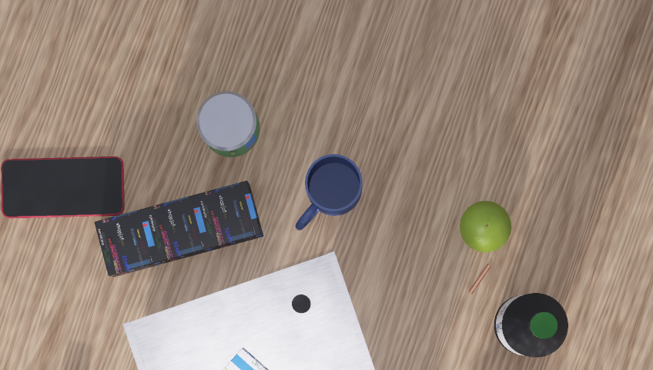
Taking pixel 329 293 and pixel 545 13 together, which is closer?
pixel 329 293

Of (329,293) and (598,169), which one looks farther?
(598,169)

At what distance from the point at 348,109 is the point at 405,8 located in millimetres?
148

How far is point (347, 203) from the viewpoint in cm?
276.5

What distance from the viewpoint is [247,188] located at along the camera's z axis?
270.2cm

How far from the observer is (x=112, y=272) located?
269.8 centimetres

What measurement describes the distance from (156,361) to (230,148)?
0.303 m

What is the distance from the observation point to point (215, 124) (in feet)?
8.750

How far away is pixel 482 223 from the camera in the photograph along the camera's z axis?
2.705m

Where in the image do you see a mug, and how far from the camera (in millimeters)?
[331,187], 2766 millimeters

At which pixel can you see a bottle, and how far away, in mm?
[531, 324], 2456 mm

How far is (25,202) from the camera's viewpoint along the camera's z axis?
276.6 centimetres

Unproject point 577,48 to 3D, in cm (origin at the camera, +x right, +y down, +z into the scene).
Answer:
(32.0, -17.3, 277.7)

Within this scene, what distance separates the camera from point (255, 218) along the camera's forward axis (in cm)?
270.0

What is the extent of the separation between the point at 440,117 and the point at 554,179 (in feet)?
0.544

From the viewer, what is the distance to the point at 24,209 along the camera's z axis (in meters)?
2.766

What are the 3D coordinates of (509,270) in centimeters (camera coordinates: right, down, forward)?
(23.2, 10.8, 276.1)

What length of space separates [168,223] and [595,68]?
579 mm

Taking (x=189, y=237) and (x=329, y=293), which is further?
(x=189, y=237)
